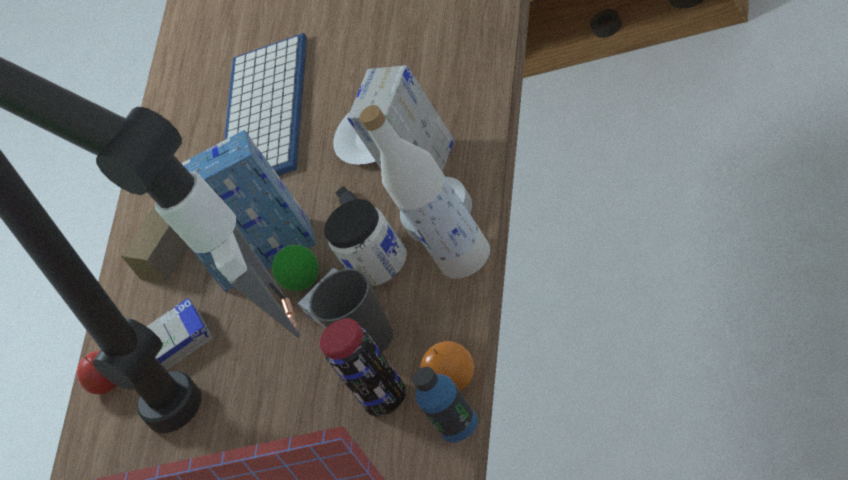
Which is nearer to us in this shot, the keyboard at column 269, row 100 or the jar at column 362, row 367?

Comparing how far the keyboard at column 269, row 100 and the jar at column 362, row 367 are from the camera, the nearer is the jar.

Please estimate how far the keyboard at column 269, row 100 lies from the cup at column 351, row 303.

As the crow flies, the keyboard at column 269, row 100 to the cup at column 351, row 303 is 1.8ft.

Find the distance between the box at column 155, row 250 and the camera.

The scene depth at the box at column 155, row 250 is 11.2ft.

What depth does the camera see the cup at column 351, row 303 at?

The estimated depth of the cup at column 351, row 303 from the camera is 10.4ft.

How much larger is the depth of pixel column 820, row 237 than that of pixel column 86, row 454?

Taking pixel column 86, row 454 as the reference, pixel column 820, row 237 is farther away by 2.5ft.

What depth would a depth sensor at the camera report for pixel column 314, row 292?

The estimated depth of pixel column 314, row 292 from the camera is 10.3ft.

